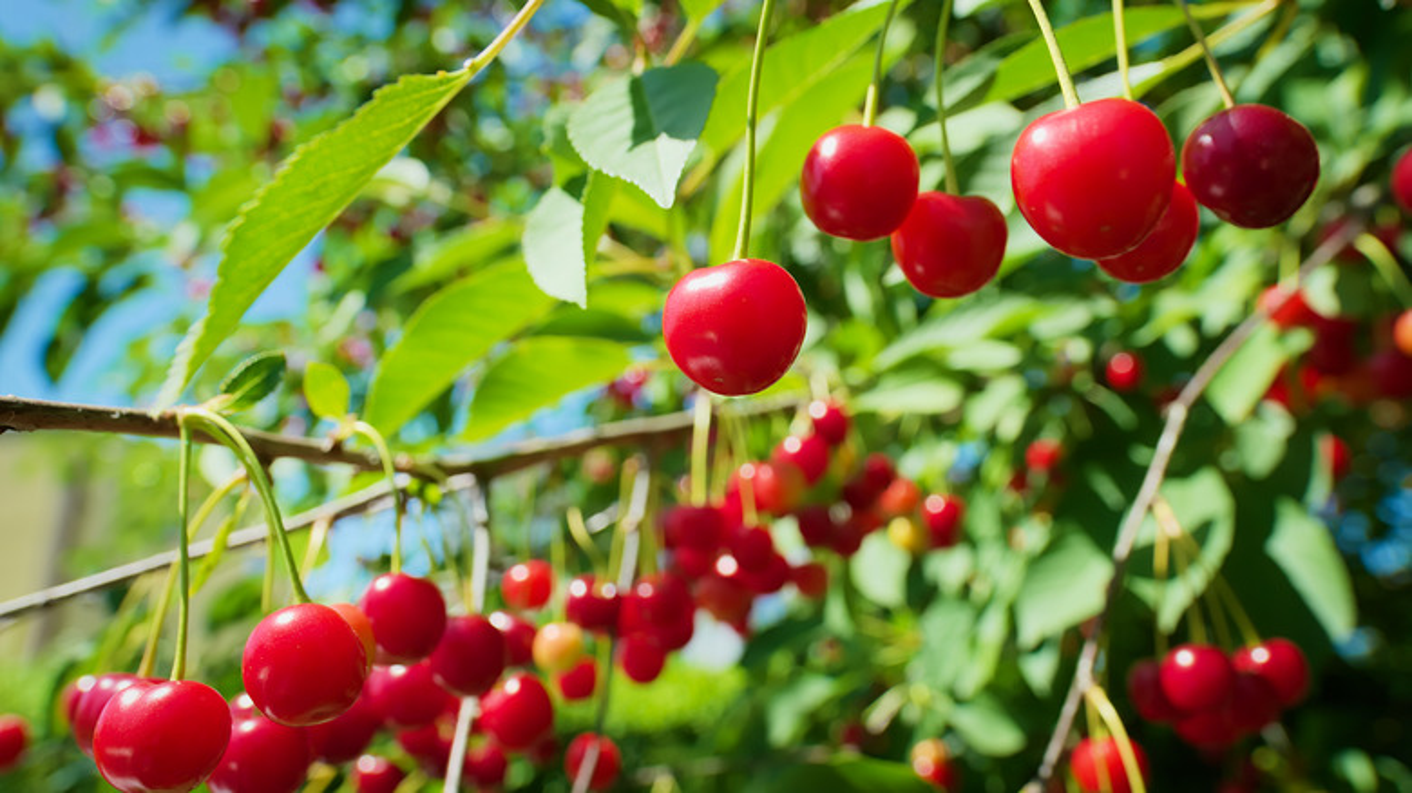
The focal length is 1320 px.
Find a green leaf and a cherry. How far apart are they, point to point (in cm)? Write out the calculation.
Green leaf: pixel (306, 205), depth ≈ 18.4 cm
Cherry: pixel (1094, 176), depth ≈ 15.9 cm
Difference in the image plane ≈ 10.2 cm
Depth difference = 18.4 − 15.9 = 2.5 cm
Total distance = √(difference in the image plane² + depth difference²) = √(10.2² + 2.5²) = 10.5 cm
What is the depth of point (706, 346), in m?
0.163
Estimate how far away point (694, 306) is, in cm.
16.4
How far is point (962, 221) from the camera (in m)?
0.187
